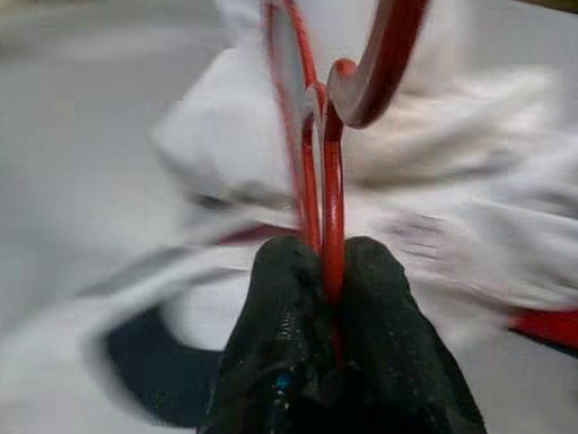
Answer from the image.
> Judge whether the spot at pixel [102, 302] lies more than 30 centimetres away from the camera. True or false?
false
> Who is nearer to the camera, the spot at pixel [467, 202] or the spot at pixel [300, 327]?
the spot at pixel [300, 327]
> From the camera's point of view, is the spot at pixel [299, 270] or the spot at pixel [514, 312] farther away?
the spot at pixel [514, 312]
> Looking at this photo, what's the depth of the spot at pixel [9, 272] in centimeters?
about 20.7 centimetres
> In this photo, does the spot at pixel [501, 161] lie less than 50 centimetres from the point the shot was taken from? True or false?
true
